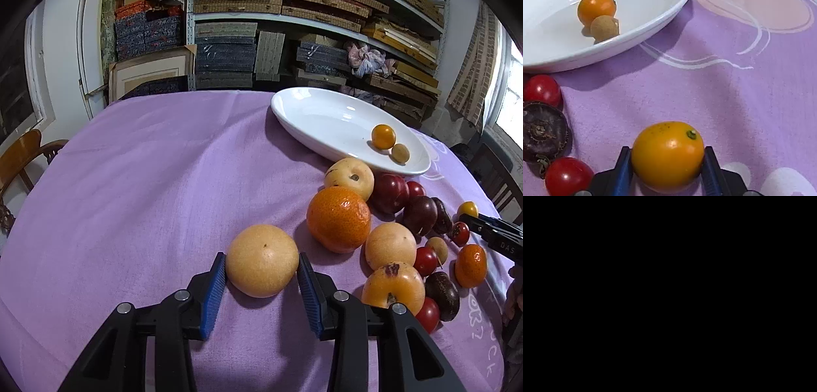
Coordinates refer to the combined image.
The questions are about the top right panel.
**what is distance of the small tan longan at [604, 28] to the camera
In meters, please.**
approximately 0.196 m

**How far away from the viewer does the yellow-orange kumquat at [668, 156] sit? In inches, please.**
approximately 4.1 in

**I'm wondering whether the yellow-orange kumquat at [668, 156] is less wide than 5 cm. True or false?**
true

